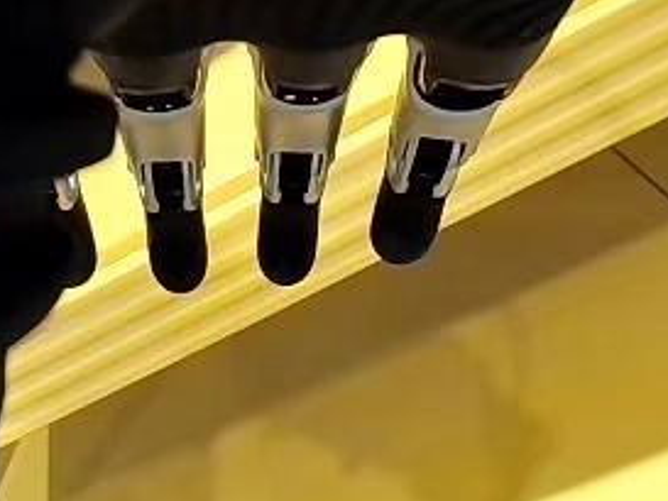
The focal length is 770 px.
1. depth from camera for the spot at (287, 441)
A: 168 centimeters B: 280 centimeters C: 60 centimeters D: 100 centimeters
C
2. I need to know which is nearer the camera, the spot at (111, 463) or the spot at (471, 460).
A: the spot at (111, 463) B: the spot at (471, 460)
B
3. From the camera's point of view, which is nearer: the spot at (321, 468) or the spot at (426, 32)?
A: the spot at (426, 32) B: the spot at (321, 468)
A
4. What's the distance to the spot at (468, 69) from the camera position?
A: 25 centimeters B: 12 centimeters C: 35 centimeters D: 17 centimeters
B
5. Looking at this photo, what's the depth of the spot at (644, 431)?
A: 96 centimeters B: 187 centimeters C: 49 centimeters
C
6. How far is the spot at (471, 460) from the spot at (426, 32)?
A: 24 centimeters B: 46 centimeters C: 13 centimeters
B
